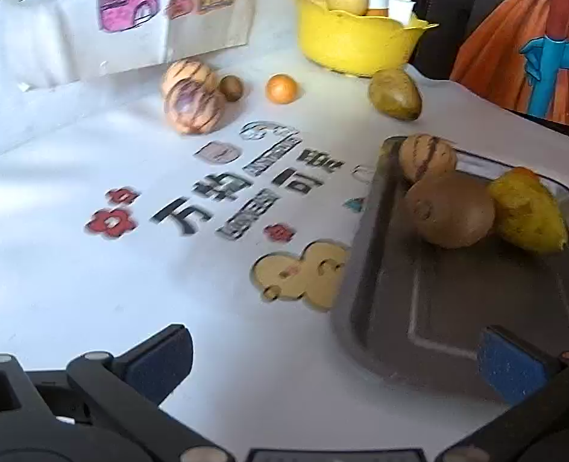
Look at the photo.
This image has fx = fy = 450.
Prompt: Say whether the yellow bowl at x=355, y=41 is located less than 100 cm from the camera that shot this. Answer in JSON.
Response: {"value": true}

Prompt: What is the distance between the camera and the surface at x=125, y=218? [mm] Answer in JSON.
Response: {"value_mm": 261}

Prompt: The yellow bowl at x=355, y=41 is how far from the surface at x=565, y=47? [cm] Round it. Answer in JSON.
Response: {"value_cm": 70}

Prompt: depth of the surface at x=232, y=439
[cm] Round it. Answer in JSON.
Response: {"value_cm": 16}

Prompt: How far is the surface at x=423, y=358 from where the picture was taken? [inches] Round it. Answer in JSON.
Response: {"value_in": 8}

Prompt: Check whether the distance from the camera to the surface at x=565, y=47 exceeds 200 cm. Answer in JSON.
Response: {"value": false}

